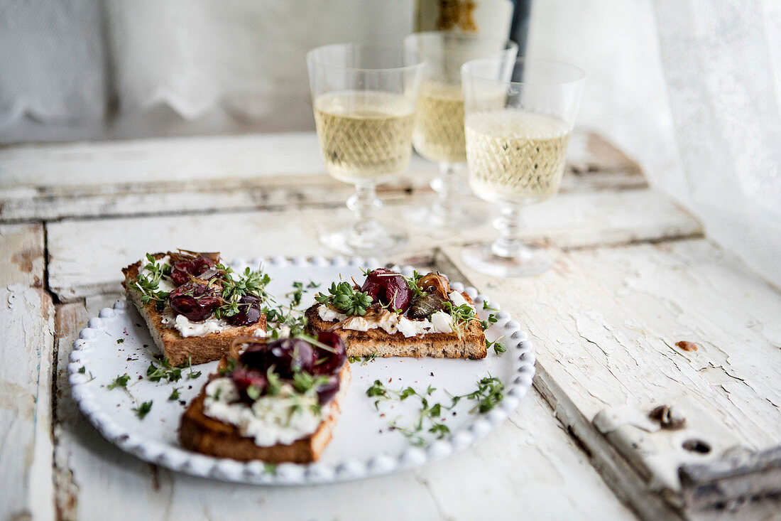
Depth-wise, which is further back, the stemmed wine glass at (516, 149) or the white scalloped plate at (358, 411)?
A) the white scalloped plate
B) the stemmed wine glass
B) the stemmed wine glass
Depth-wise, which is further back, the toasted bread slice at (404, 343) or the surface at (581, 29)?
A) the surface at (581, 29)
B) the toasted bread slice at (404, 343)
A) the surface at (581, 29)
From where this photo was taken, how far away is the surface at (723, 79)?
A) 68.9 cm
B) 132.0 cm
A) 68.9 cm
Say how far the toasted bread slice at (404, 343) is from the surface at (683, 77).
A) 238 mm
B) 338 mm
B) 338 mm
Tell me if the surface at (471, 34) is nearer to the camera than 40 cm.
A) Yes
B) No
B) No
